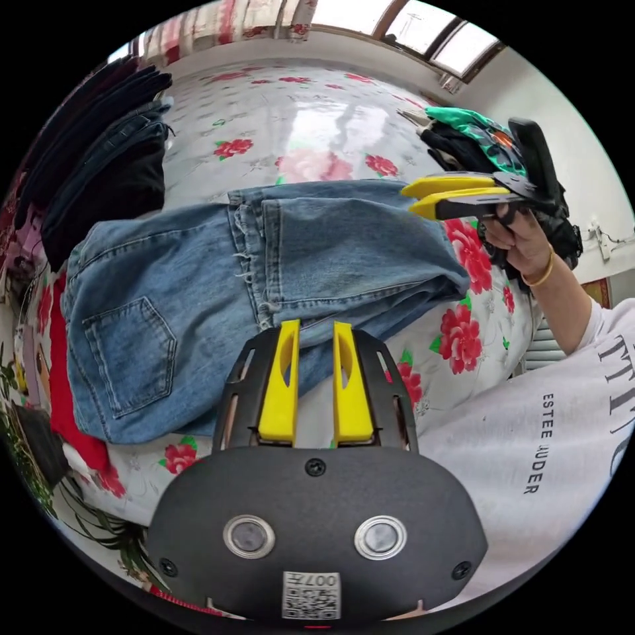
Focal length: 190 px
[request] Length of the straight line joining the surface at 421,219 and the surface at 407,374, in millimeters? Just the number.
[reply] 222
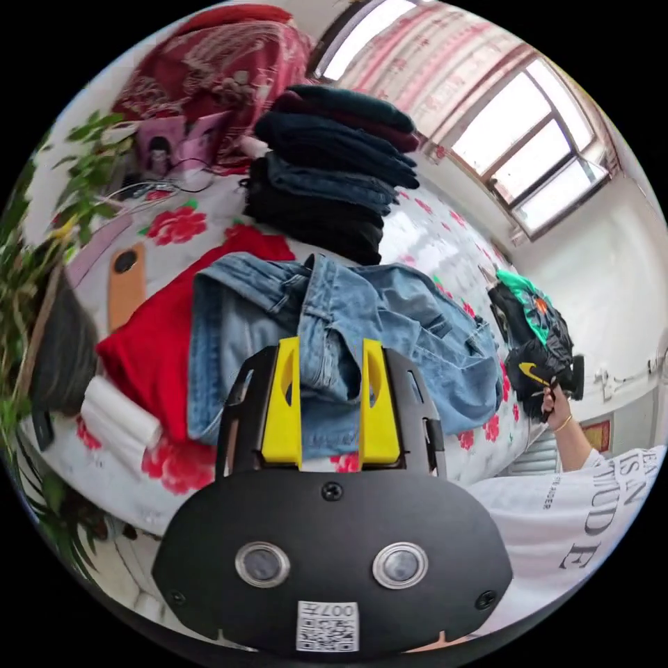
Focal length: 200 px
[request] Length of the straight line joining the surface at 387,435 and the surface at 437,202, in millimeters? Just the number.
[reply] 1637
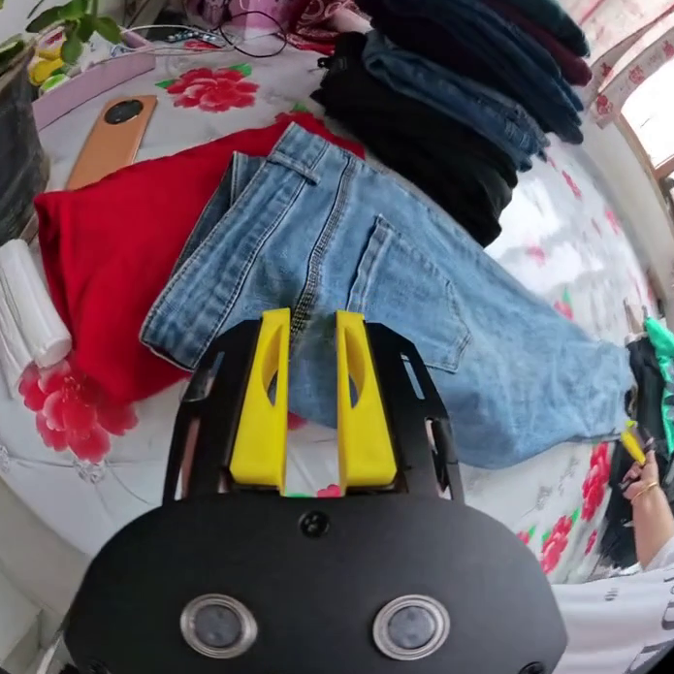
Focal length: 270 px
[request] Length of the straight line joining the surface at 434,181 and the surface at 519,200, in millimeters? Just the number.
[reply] 316
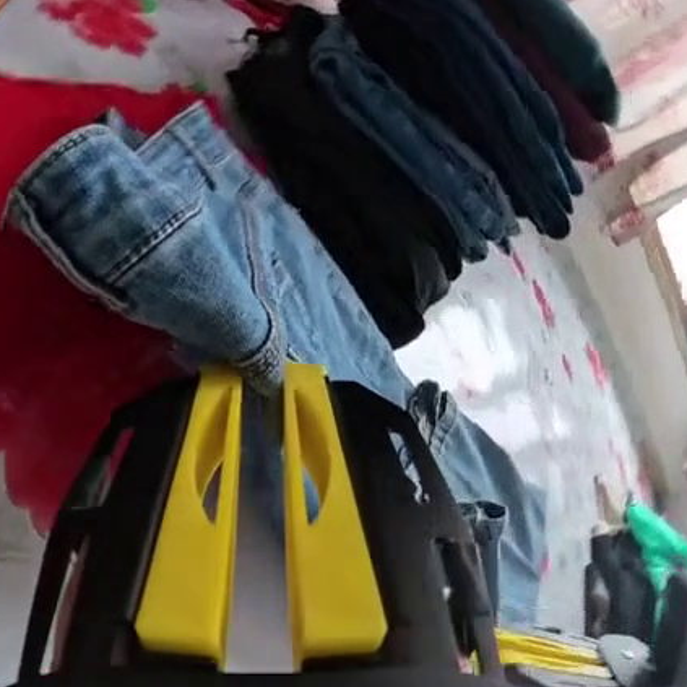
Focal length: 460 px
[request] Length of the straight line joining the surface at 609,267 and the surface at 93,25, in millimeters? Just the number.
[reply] 1880
